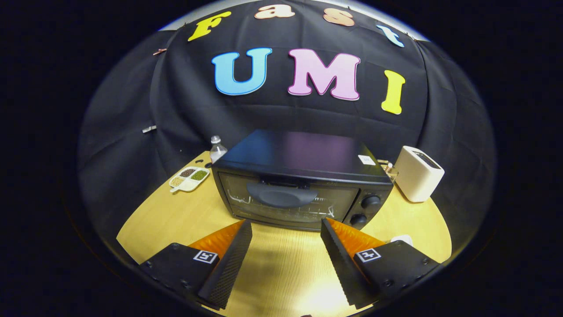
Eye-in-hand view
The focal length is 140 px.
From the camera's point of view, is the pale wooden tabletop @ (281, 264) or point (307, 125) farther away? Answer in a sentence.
As for point (307, 125) and the pale wooden tabletop @ (281, 264), the farther away is point (307, 125).
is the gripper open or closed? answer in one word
open
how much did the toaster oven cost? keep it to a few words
can't tell from the photo
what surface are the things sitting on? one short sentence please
they're on a light wooden table.
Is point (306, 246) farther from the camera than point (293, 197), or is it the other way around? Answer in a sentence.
Of point (306, 246) and point (293, 197), the one sitting further away is point (306, 246).
